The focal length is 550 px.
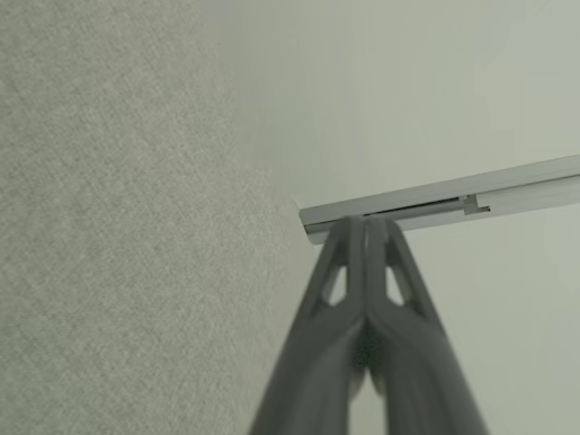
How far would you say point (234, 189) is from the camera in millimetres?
327

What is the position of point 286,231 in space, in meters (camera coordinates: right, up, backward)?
(-0.002, -0.010, -0.388)

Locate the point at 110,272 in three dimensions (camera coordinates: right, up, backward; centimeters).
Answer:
(-6.7, -2.1, -22.3)

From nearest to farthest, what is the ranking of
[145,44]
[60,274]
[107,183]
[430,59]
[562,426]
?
[60,274] → [107,183] → [145,44] → [430,59] → [562,426]

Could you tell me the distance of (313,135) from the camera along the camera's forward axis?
72.4cm

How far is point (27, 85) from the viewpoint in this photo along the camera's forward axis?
0.204 meters

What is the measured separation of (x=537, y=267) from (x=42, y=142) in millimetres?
672

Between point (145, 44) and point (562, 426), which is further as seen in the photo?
point (562, 426)

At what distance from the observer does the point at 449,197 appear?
27.68 inches

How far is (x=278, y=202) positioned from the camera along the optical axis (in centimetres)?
38.8

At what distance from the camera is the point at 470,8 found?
0.595 m

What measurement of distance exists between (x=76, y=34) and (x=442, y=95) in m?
0.505

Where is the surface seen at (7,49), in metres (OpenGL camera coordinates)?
(-0.095, 0.057, -0.199)

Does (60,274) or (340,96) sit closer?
(60,274)

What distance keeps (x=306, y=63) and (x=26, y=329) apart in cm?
55.1

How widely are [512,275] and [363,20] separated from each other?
398 millimetres

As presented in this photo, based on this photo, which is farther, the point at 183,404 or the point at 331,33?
the point at 331,33

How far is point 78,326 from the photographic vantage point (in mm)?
204

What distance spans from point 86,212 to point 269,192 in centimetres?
17.0

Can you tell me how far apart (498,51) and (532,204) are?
0.672ft

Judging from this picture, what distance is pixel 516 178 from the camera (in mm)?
666

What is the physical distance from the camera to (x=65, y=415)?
193 millimetres

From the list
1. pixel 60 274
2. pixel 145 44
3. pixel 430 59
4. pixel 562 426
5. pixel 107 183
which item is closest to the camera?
pixel 60 274
